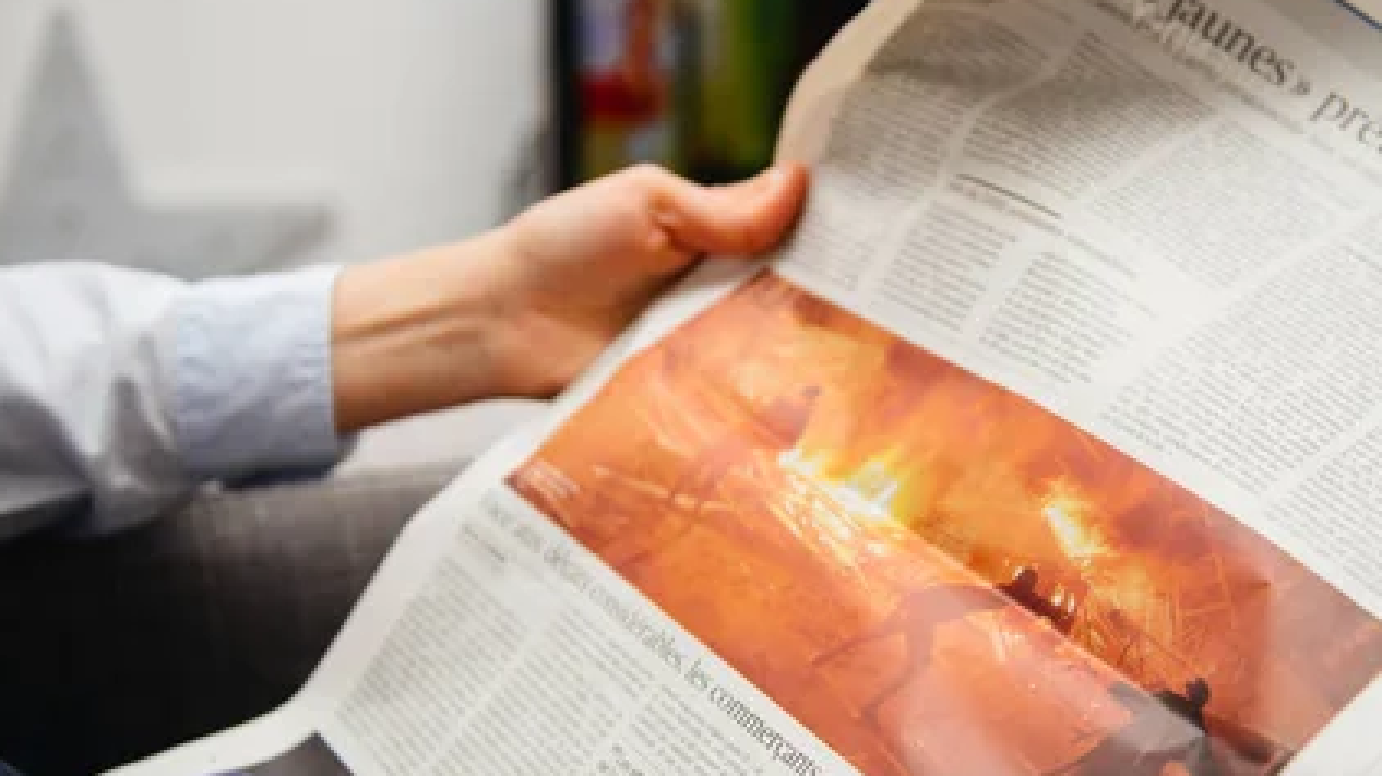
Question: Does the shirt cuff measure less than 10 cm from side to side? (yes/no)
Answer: yes

